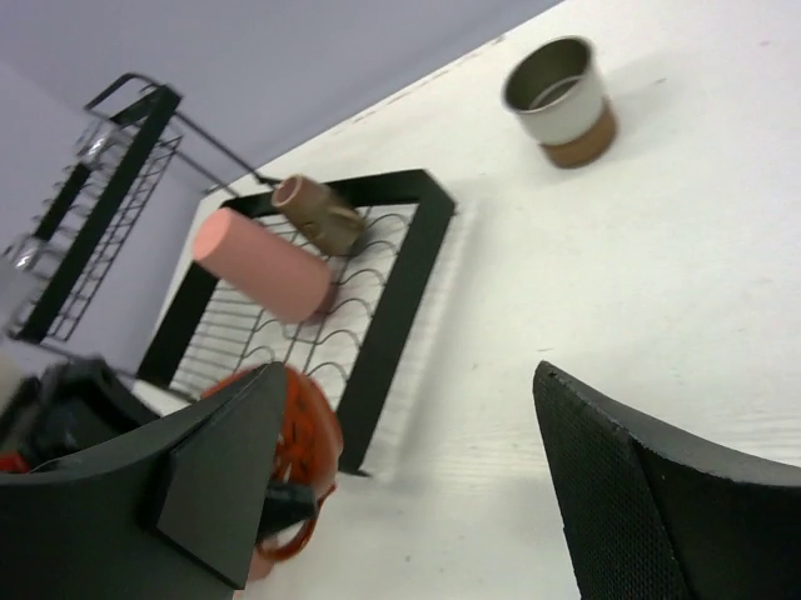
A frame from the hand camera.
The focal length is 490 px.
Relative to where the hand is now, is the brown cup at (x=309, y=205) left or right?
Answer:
left
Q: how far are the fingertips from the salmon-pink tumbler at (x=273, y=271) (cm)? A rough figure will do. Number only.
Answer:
38
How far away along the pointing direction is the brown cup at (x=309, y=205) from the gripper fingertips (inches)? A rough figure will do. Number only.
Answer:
13
